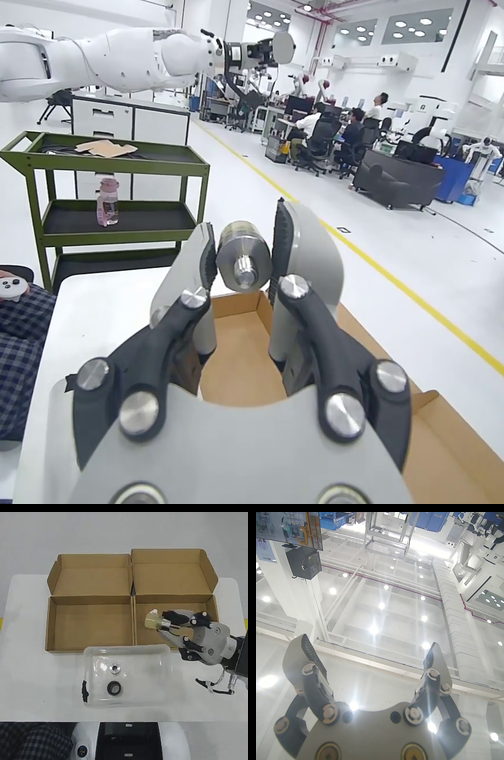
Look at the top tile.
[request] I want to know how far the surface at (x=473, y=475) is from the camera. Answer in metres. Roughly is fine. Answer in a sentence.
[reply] The range from the camera to the surface at (x=473, y=475) is 0.4m.
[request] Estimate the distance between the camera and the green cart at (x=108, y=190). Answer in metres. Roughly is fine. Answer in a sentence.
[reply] In camera coordinates, the green cart at (x=108, y=190) has a depth of 1.2m.
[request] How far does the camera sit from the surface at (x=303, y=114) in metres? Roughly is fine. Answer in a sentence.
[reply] The camera is separated from the surface at (x=303, y=114) by 4.3m.
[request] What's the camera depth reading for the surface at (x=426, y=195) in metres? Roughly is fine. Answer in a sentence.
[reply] The depth of the surface at (x=426, y=195) is 3.5m.
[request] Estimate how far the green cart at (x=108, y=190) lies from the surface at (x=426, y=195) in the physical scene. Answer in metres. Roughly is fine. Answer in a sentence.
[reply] The distance of the surface at (x=426, y=195) from the green cart at (x=108, y=190) is about 3.7m.
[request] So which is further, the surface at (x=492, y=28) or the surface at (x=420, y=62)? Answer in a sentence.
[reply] Depth comparison of the surface at (x=492, y=28) and the surface at (x=420, y=62): the farther is the surface at (x=420, y=62).
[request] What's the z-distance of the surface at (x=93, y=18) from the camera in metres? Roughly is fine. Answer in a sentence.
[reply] The estimated depth of the surface at (x=93, y=18) from the camera is 5.3m.
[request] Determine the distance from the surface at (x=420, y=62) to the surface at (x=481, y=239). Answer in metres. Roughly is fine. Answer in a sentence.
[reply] A string stretched from the surface at (x=420, y=62) to the surface at (x=481, y=239) would measure 3.7m.
